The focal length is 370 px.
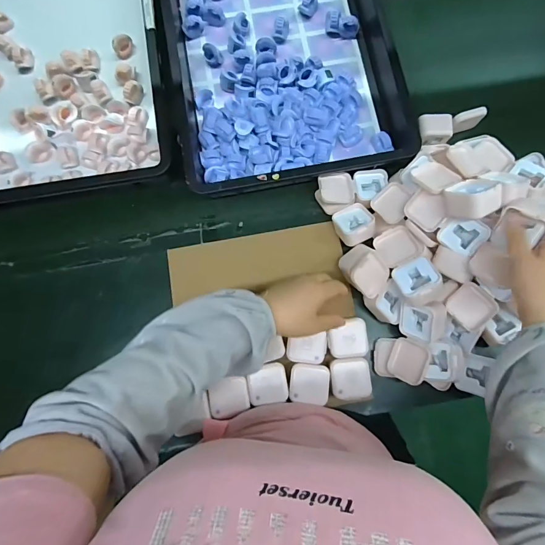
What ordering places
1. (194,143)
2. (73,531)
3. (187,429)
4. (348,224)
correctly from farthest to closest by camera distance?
(194,143) → (348,224) → (187,429) → (73,531)

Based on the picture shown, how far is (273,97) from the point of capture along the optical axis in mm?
608

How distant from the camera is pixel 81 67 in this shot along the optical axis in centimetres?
63.2

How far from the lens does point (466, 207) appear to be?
44.1 centimetres

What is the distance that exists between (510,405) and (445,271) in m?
0.20

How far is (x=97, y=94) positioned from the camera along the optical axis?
2.057 ft

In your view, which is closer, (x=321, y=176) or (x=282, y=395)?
(x=282, y=395)

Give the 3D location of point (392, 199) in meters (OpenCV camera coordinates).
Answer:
(0.186, -0.113, 0.550)

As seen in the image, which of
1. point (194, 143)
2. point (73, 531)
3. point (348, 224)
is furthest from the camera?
point (194, 143)

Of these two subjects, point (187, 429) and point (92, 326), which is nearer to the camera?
point (187, 429)

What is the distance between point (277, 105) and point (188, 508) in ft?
1.80

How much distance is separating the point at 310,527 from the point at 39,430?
0.22m

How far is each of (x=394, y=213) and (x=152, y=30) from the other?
48.9 cm

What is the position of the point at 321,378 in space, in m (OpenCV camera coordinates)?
(0.070, 0.147, 0.518)

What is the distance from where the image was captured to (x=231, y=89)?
2.056 ft

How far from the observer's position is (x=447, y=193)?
1.509 feet

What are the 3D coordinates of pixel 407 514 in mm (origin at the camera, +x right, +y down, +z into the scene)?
(83, 147, 229)

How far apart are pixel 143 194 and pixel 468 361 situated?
0.58 meters

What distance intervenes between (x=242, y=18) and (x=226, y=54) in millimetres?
79

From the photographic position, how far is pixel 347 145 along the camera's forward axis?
2.002 feet

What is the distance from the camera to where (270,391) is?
20.36 inches

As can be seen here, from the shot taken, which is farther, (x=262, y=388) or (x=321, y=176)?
(x=321, y=176)

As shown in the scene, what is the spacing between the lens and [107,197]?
628mm
